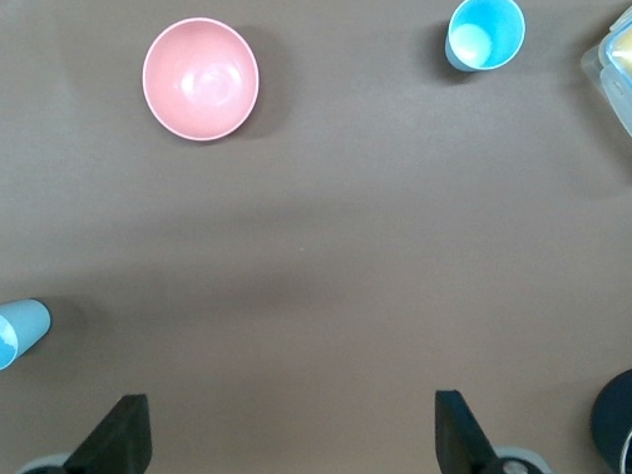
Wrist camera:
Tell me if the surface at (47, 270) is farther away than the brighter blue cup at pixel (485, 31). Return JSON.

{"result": true}

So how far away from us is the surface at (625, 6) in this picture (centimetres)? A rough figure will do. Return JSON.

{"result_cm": 54}

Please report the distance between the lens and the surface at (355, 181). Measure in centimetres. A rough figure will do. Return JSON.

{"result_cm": 60}

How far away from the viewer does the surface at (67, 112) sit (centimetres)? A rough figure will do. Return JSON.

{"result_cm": 62}

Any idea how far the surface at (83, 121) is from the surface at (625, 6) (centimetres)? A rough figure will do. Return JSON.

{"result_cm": 67}

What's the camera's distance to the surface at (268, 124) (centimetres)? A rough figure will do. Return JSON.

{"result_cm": 60}

